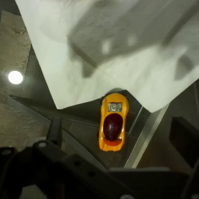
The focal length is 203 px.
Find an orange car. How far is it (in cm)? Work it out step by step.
Position in the image: (113, 121)
Opposite edges: (100, 121), (125, 123)
Span in the image = √((125 - 100)² + (123 - 121)²) = 25 px
Physical span ≈ 2.7 cm
Distance = focal length · physical span / span in the image = 203 · 2.7 / 25 = 21.9 cm
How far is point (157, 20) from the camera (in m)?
0.184
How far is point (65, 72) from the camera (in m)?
0.208
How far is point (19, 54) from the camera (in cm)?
21.1
